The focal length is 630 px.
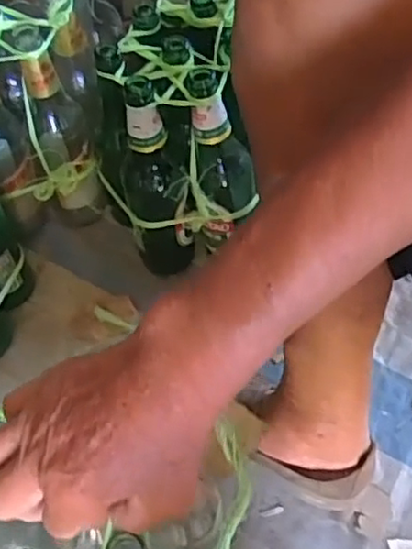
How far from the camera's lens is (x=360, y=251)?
0.292m

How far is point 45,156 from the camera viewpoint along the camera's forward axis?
0.721m

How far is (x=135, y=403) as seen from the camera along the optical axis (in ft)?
1.037

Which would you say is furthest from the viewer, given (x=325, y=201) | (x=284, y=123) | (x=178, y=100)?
(x=178, y=100)

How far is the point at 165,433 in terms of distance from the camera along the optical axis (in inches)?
12.44

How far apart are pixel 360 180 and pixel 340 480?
0.422 meters

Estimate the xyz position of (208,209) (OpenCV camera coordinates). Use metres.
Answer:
(0.002, -0.071, 0.687)

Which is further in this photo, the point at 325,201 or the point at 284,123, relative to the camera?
the point at 284,123

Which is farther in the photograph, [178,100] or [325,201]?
[178,100]

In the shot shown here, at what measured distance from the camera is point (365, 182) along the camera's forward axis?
28.4 centimetres

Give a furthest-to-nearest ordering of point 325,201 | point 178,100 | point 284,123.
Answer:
point 178,100 > point 284,123 > point 325,201

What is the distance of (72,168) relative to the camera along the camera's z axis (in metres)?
0.731

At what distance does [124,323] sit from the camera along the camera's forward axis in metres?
0.744

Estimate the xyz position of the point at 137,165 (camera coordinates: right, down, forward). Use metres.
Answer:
(-0.070, -0.110, 0.637)

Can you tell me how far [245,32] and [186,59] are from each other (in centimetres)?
26.5

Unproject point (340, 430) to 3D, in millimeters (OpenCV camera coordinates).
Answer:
(122, 142, 585)

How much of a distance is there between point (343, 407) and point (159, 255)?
0.312 m

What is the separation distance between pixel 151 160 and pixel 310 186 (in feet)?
1.205

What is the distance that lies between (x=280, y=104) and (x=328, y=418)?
0.311 m

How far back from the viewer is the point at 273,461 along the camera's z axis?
0.620 metres

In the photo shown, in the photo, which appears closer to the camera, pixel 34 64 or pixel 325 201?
pixel 325 201

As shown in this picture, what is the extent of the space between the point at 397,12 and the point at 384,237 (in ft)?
0.408

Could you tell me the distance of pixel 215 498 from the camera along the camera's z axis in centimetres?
53.4
